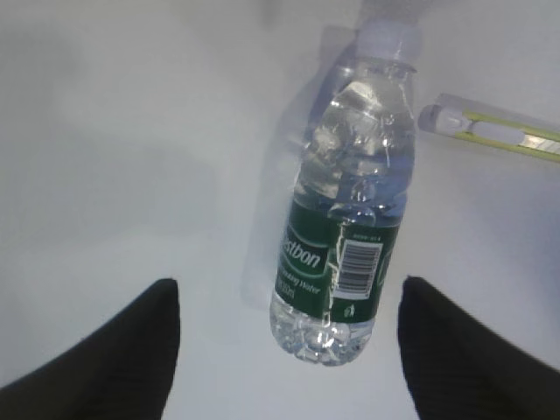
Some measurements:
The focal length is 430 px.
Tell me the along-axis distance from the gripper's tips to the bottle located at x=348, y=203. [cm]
10 cm
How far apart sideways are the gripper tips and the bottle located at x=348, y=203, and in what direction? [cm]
3 cm right
